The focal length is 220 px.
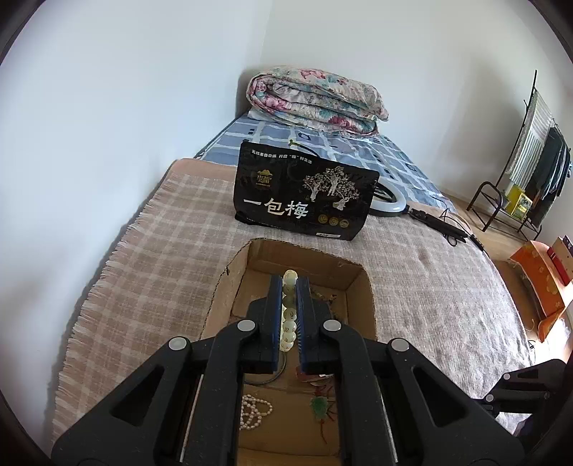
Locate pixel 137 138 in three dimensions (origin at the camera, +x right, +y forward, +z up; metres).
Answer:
(-0.275, 0.314, 0.161)

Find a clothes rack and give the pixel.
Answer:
(530, 171)

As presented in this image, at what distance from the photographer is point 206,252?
326mm

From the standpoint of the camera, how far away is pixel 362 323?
24.1cm

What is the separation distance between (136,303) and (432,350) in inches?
17.36

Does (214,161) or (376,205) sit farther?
(214,161)

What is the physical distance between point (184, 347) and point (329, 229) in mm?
353

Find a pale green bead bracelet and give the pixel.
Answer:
(288, 315)

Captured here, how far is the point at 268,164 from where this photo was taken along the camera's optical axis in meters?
0.343

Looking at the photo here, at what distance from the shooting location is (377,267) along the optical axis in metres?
0.374

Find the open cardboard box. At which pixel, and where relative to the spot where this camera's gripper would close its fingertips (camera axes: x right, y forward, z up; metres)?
[362, 287], offset (0.099, 0.142, -0.046)

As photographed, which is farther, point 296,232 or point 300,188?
point 296,232

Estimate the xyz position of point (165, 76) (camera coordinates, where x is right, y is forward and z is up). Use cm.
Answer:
(-25.0, 32.6, 30.8)

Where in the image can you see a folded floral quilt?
[315,100]

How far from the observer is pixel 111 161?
0.847 ft

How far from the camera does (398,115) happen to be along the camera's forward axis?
1386 millimetres

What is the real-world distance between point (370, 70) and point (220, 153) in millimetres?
1303

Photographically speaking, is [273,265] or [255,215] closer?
[273,265]

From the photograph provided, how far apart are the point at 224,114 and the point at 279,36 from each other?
33.70 inches

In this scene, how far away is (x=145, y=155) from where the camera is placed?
0.357 meters

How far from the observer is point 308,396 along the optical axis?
0.192 meters
